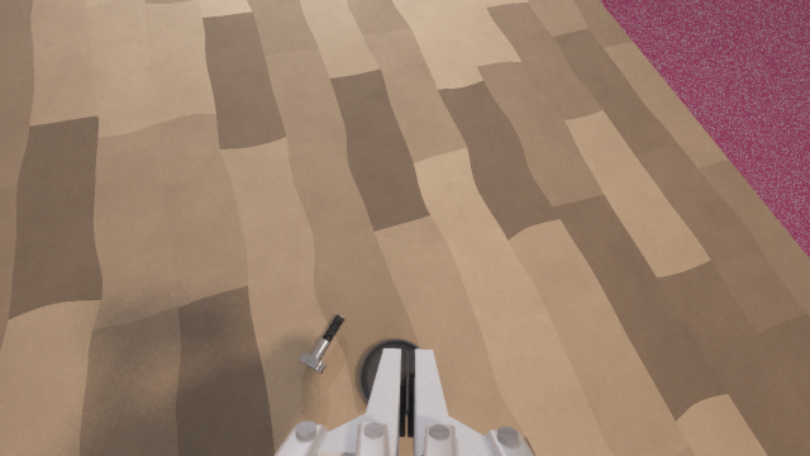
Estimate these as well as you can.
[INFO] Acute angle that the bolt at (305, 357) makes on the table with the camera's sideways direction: 62°
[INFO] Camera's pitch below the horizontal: 63°
